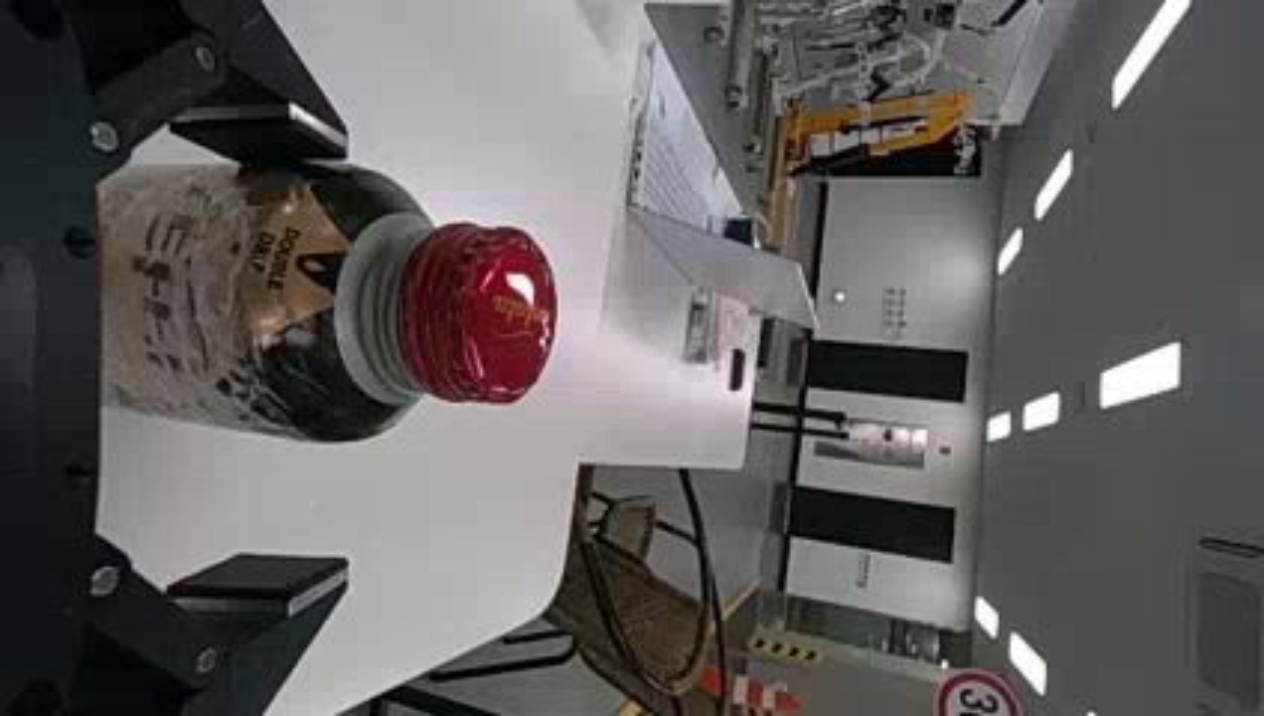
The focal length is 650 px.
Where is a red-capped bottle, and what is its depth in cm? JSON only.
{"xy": [305, 308], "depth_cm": 12.5}
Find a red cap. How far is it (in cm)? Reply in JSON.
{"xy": [481, 290], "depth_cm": 12.4}
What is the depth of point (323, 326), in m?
0.127
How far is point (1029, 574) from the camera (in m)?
6.023
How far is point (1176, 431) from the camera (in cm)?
364.7
